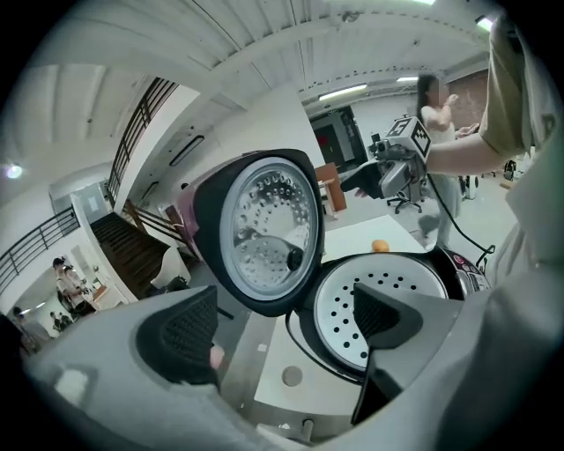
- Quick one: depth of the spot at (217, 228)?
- About 12 cm from the camera.
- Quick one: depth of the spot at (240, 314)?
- About 105 cm from the camera.
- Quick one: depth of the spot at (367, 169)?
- About 26 cm from the camera.
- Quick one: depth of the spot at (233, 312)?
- About 109 cm from the camera.
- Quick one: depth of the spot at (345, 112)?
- About 347 cm from the camera.
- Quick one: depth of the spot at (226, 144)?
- About 253 cm from the camera.
